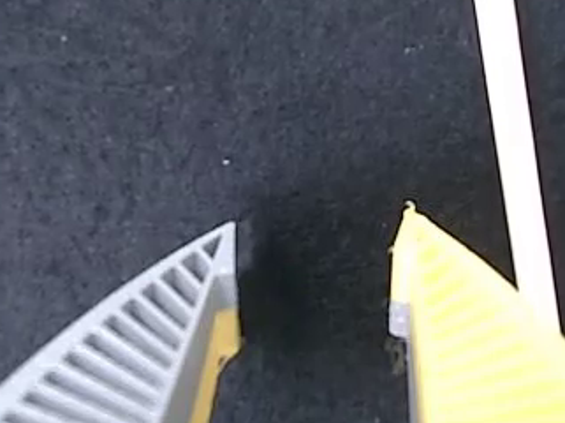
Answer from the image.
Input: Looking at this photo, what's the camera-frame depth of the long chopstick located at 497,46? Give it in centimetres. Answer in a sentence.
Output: In camera coordinates, the long chopstick located at 497,46 has a depth of 11.8 centimetres.
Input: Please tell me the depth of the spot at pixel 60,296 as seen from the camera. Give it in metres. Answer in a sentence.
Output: The distance between the lens and the spot at pixel 60,296 is 0.131 metres.
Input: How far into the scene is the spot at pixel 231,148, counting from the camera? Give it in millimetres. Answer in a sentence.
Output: From the lens, the spot at pixel 231,148 is about 125 millimetres away.
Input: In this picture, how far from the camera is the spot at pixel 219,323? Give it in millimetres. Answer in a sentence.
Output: In camera coordinates, the spot at pixel 219,323 has a depth of 111 millimetres.
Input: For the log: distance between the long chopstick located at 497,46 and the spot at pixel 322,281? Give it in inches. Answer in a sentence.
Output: distance from the long chopstick located at 497,46 to the spot at pixel 322,281 is roughly 1.8 inches
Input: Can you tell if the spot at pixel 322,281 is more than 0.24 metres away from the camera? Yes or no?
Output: No
